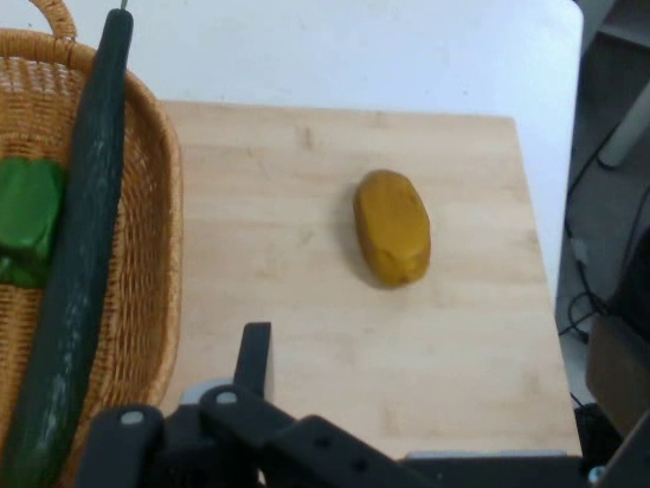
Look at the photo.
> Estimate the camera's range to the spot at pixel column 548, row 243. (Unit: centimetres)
61.6 centimetres
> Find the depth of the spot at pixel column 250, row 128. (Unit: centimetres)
61.3 centimetres
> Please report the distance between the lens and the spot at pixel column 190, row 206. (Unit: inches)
22.3 inches
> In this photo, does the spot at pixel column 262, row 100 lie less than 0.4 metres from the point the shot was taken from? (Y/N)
N
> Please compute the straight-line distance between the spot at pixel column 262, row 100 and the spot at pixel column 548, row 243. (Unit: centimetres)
28.2 centimetres
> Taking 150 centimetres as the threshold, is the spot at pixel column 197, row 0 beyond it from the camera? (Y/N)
N
